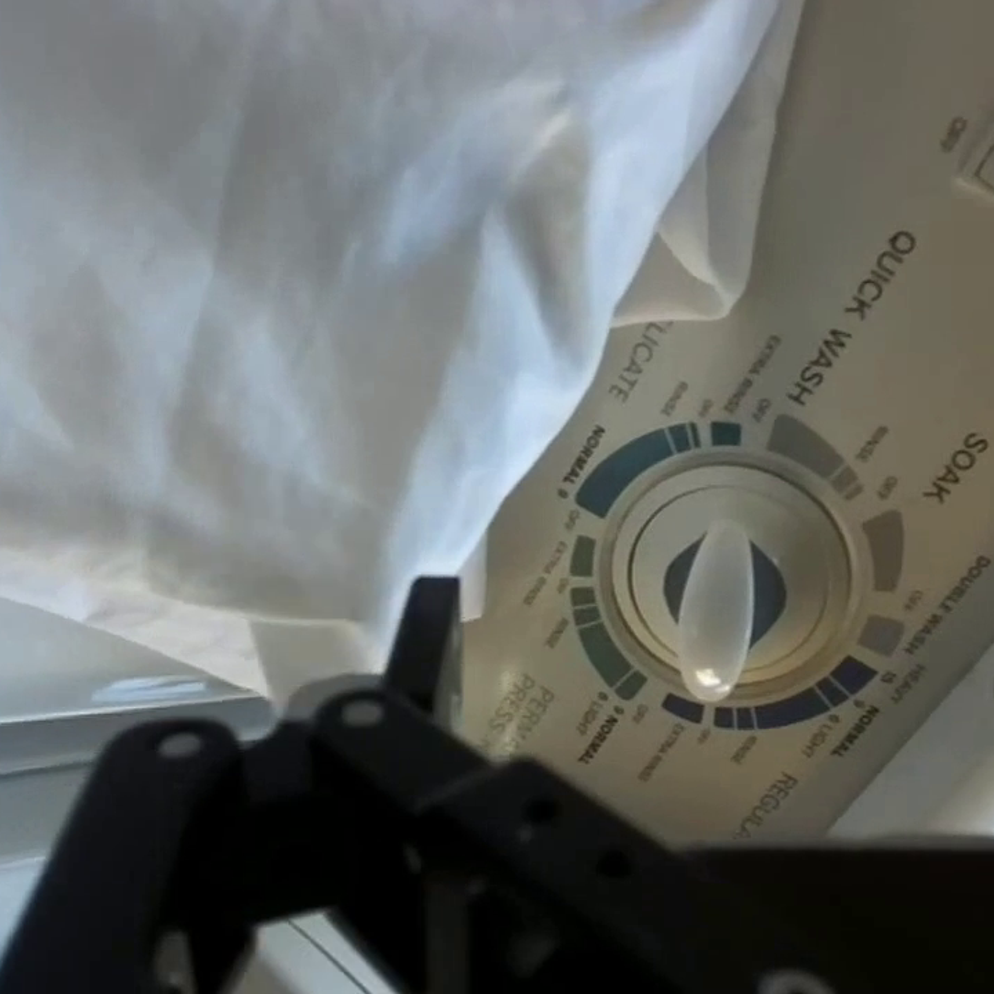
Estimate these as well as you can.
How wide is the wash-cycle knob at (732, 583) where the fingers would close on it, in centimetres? Roughly 6.4 cm.
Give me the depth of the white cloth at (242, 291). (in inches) Looks like 6.1 in.
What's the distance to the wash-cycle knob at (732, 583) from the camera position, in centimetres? Somewhere near 24.9 cm.
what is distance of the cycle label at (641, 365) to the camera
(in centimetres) I'd estimate 26.2 cm.
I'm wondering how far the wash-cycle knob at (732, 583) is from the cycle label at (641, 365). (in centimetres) It's about 6.1 cm.
